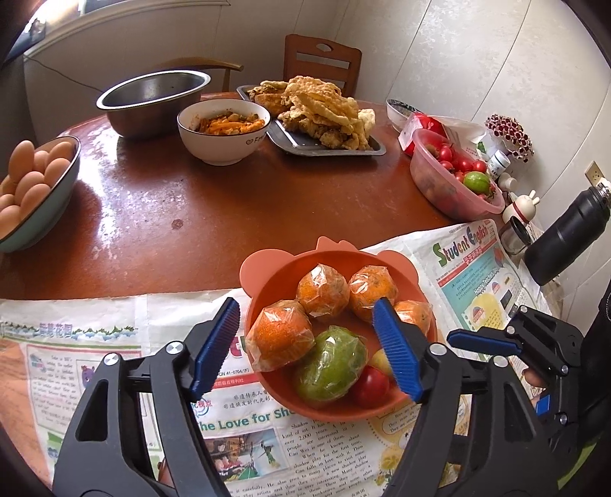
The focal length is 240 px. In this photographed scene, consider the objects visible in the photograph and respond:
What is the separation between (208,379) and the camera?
2.67 inches

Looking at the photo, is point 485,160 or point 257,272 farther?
point 485,160

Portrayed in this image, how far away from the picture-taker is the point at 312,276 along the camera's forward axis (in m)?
0.17

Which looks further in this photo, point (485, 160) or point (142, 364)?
point (485, 160)

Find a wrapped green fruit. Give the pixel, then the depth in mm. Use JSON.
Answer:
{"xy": [330, 365], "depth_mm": 123}

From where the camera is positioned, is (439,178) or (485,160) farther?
(485,160)

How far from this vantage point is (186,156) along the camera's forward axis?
26.4cm

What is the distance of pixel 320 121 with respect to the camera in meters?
0.33

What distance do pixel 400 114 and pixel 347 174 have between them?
0.28 meters

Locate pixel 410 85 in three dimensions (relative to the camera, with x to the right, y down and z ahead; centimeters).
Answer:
(45.5, -69.2, 77.6)

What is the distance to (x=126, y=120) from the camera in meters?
0.21

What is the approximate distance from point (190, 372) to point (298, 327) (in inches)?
2.75

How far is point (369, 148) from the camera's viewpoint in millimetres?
371

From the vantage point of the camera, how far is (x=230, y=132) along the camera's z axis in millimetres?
253

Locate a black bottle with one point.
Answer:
(565, 237)

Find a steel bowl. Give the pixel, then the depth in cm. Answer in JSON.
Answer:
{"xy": [152, 95], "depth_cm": 29.6}

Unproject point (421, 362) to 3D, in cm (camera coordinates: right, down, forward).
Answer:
(4.1, 4.2, 6.9)

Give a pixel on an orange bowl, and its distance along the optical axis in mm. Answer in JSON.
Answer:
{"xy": [267, 267], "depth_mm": 172}

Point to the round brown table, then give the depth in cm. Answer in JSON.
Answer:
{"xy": [190, 190], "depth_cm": 23.2}

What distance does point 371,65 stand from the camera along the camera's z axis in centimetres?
87.0

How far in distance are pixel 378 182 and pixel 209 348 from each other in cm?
32.2

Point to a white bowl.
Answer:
(223, 130)

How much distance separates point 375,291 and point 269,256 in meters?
0.09
